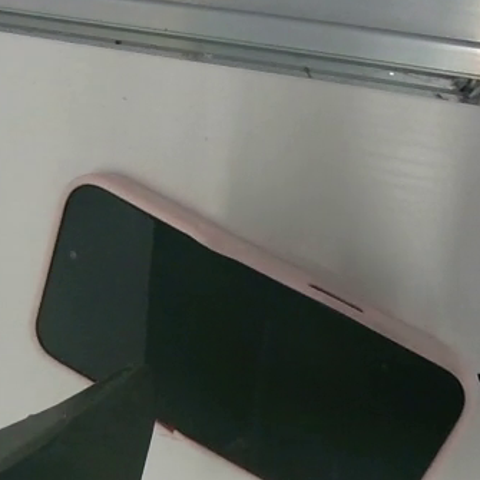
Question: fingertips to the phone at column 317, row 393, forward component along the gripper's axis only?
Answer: 0.4 inches

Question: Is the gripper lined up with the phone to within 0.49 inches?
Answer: No

